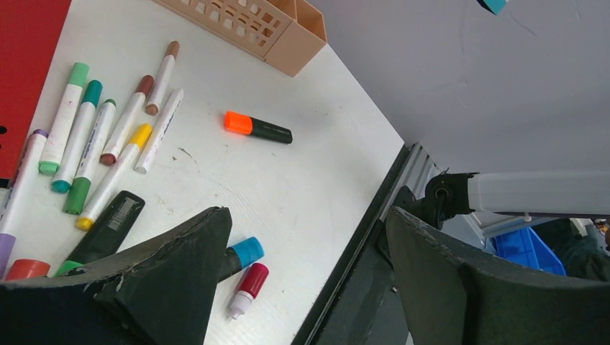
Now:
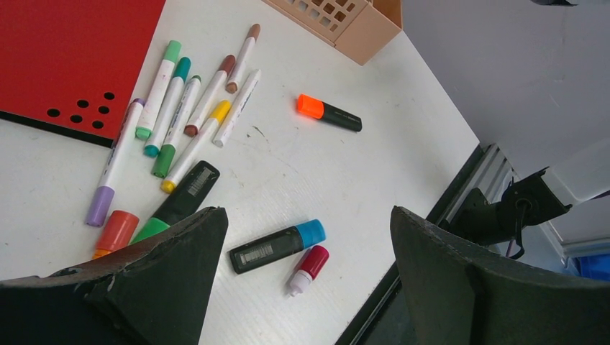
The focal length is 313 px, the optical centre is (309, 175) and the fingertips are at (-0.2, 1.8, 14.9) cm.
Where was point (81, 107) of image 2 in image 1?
out of view
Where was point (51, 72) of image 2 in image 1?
out of view
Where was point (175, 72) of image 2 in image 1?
[84, 98]
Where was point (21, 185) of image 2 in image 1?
out of view
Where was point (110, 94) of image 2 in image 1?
[2, 128]
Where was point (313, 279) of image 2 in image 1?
[255, 298]
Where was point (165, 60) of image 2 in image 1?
[71, 84]
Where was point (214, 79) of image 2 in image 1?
[130, 102]
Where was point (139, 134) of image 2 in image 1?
[44, 169]
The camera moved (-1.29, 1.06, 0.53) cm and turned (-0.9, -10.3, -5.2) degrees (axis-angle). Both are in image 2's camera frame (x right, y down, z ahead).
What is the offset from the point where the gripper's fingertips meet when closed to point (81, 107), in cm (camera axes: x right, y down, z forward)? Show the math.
In image 1: out of view, so can't triangulate
Estimated depth ≈ 25.7 cm
Right of the camera ≈ -19.0 cm
Down from the camera ≈ -5.7 cm
Offset = (right, down, depth) - fingertips = (-19.0, -5.7, 25.7) - (-0.2, 1.8, 14.9) = (-18.8, -7.5, 10.8) cm
Would closing now pinch that exact spot? no
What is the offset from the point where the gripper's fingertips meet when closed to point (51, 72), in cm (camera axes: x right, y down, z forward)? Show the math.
In image 1: out of view, so can't triangulate
Estimated depth ≈ 25.0 cm
Right of the camera ≈ -20.9 cm
Down from the camera ≈ -8.4 cm
Offset = (right, down, depth) - fingertips = (-20.9, -8.4, 25.0) - (-0.2, 1.8, 14.9) = (-20.7, -10.2, 10.1) cm
Would closing now pinch that exact spot? no
